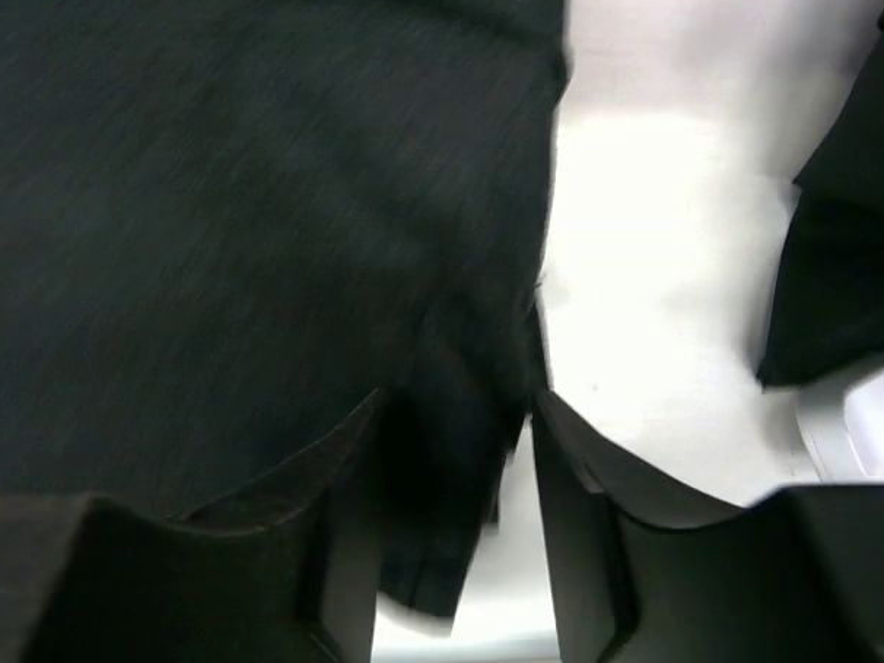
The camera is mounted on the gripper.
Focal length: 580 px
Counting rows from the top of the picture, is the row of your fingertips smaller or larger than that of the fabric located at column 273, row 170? Larger
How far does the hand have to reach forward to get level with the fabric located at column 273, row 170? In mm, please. 65 mm
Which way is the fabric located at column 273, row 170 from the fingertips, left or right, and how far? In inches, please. Left 2.2 in
